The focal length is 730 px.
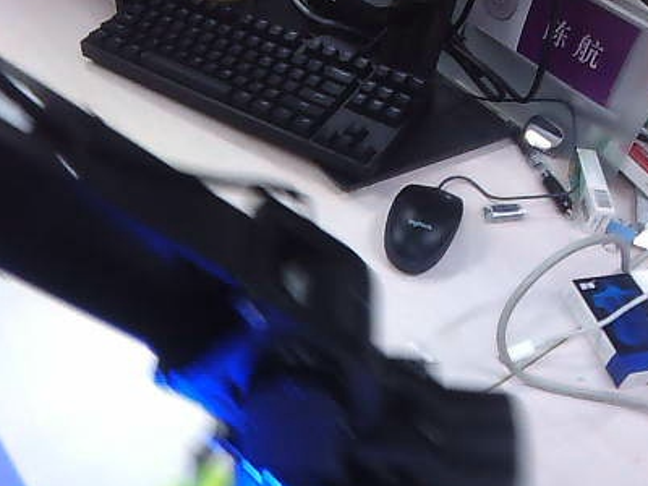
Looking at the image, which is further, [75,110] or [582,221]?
[582,221]

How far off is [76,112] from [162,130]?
1.814 ft

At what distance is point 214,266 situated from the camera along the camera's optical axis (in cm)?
20.8

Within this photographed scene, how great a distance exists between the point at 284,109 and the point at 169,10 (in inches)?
8.19

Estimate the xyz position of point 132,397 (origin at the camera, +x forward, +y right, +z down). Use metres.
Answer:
(0.526, -0.141, 0.113)

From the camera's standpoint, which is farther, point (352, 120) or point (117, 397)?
point (352, 120)

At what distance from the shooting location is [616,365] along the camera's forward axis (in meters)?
0.580

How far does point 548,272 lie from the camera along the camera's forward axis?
0.668m

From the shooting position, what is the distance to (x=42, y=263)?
203 mm

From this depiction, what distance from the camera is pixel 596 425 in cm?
55.9

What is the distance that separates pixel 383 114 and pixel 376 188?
0.234ft

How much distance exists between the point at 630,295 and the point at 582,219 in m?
0.112

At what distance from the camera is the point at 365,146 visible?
702 mm

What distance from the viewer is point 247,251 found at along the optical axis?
0.221 m

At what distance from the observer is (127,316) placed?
0.710 feet

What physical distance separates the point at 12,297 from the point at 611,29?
0.563 meters

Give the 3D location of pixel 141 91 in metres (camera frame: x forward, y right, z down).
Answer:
(0.794, -0.196, -0.163)

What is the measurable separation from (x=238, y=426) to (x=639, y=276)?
1.630 feet

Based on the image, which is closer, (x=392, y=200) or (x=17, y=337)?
(x=17, y=337)

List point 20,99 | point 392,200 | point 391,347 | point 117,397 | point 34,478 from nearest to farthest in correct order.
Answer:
point 20,99 → point 34,478 → point 117,397 → point 391,347 → point 392,200

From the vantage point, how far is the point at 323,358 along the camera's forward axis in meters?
0.222

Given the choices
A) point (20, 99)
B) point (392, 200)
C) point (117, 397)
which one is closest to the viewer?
point (20, 99)

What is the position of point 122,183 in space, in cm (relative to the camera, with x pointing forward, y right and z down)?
(20.4, -5.6, -1.7)
